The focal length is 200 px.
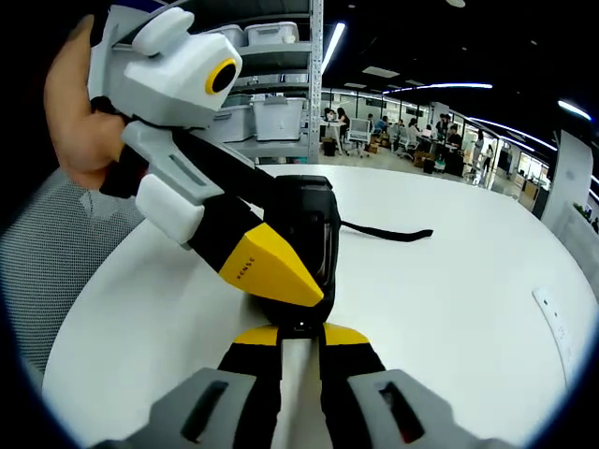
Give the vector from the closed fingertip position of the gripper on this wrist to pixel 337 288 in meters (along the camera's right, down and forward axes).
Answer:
(0.024, -0.015, 0.029)

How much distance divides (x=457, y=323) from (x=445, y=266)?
75 mm

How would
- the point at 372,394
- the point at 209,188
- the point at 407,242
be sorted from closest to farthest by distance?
the point at 372,394 < the point at 209,188 < the point at 407,242

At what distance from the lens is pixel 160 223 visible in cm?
6.6

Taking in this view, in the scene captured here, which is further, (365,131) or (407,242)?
(365,131)

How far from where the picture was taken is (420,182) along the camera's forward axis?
1.340ft

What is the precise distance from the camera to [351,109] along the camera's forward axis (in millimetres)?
4975

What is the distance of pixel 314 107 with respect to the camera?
2.545 feet

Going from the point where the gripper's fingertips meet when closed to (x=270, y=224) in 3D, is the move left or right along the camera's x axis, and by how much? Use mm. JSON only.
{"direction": "left", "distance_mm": 21}

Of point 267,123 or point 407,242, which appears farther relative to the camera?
point 267,123

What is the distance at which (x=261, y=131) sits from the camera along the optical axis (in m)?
1.008

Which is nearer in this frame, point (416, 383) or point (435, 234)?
point (416, 383)

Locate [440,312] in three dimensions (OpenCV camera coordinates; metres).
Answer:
(0.114, 0.068, 0.125)

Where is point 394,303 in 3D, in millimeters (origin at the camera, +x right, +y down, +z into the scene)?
(73, 58, 138)

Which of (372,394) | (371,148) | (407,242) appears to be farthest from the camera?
(371,148)

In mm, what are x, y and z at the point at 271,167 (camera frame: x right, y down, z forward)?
(-74, -151, 454)

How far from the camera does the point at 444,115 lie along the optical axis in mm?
3846

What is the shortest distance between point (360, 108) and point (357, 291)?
20.672 ft

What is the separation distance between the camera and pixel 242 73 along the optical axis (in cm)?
102.7

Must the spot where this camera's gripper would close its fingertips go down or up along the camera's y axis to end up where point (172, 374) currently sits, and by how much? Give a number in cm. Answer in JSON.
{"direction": "down", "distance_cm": 3.1}

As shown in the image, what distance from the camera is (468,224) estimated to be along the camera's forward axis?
0.252 metres

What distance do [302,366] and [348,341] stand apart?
41 millimetres

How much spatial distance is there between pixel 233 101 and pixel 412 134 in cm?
465.5

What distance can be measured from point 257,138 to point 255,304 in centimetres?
109.6

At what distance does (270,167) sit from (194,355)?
1.401ft

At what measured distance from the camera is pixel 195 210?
6.8 cm

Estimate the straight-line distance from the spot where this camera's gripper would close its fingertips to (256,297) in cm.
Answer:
4.5
